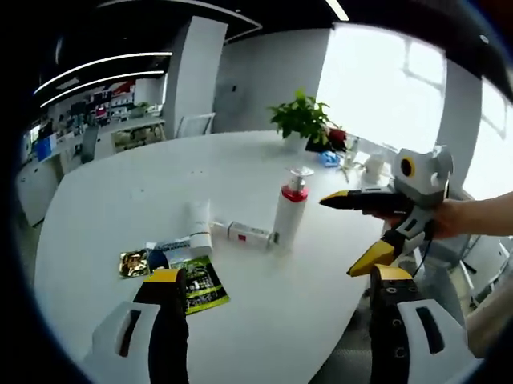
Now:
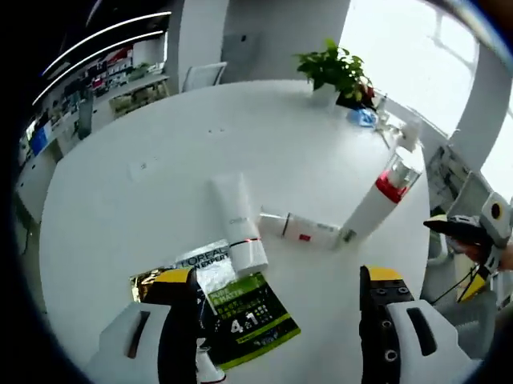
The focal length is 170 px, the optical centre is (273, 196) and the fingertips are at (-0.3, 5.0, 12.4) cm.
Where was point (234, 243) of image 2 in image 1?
[193, 234]
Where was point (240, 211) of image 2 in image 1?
[202, 218]
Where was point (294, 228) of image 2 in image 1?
[234, 231]
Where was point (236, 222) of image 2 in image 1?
[197, 223]
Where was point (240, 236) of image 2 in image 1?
[197, 230]
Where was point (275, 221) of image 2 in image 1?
[223, 227]
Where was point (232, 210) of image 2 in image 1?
[197, 218]
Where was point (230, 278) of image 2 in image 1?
[187, 257]
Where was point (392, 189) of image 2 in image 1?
[293, 193]
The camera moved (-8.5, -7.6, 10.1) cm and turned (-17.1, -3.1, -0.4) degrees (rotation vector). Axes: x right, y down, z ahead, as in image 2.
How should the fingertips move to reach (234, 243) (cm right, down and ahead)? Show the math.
In image 1: (193, 234)
Lens distortion: small
Corrected for the turn = (193, 234) rotated by (17.1, 3.1, 0.4) degrees = (205, 182)
Disparity in y = 182 - 243 = -61 px
Pixels from centre = 182 - 196 = -14 px
Depth = (focal length * move down - pixels from centre * move ahead) / disparity = (170 * (-7.6) - (-14) * 10.1) / (-61) = (-1292 - (-141.4)) / (-61) = -1150.6 / (-61) = 18.9 cm
Right of the camera ~ -4.5 cm
Down from the camera ~ 5.5 cm
From the fingertips = (right, down, depth) - fingertips = (-4.5, 5.5, 18.9) - (-0.3, 5.0, 12.4) = (-4.2, 0.5, 6.5) cm
Is that point where the fingertips would close? no
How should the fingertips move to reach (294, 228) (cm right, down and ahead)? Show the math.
In image 1: (234, 231)
Lens distortion: small
Corrected for the turn = (234, 231) rotated by (17.1, 3.1, 0.4) degrees = (244, 179)
Disparity in x = 244 - 294 = -50 px
Pixels from centre = 244 - 273 = -29 px
Depth = (focal length * move right - pixels from centre * move ahead) / disparity = (170 * (-8.5) - (-29) * 10.1) / (-50) = (-1445 - (-292.9)) / (-50) = -1152.1 / (-50) = 23.0 cm
Right of the camera = (x - centre x) * depth / focal length = (294 - 273) * 23.0 / 170 = 2.8 cm
Down from the camera = (y - centre y) * depth / focal length = (228 - 196) * 23.0 / 170 = 4.3 cm
From the fingertips = (right, down, depth) - fingertips = (2.8, 4.3, 23.0) - (-0.3, 5.0, 12.4) = (3.1, -0.7, 10.6) cm
Is that point where the fingertips would close? no
